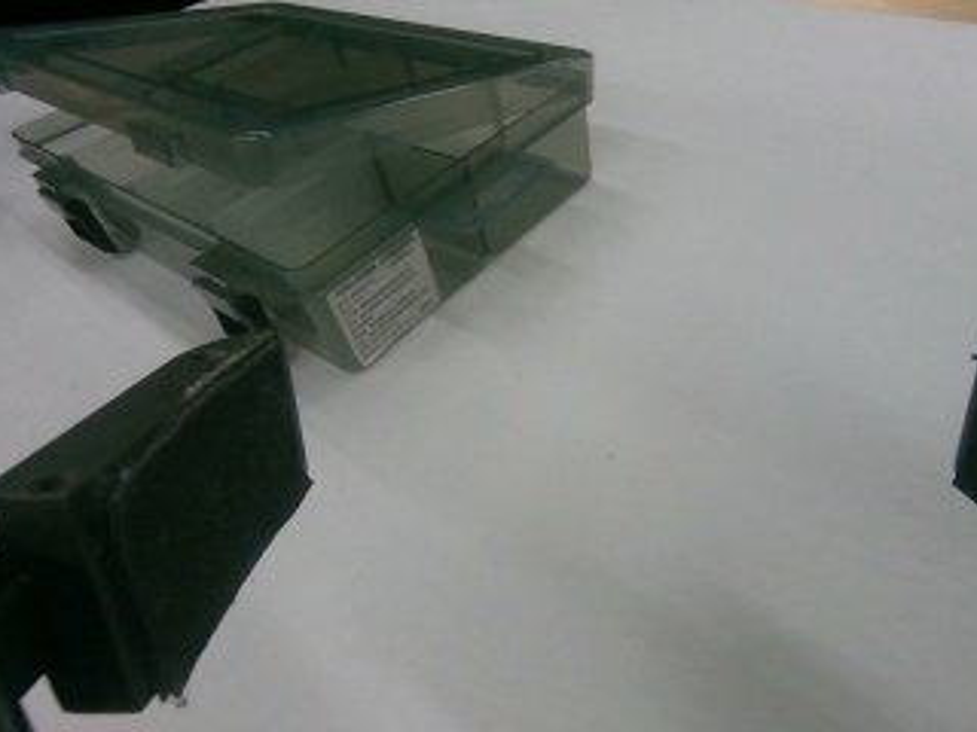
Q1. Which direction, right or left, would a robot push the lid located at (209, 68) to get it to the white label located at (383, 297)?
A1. right

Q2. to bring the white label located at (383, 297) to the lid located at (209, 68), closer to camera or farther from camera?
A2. farther

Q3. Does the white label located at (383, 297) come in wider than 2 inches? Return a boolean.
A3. False

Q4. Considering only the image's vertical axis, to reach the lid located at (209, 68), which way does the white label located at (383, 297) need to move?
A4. up

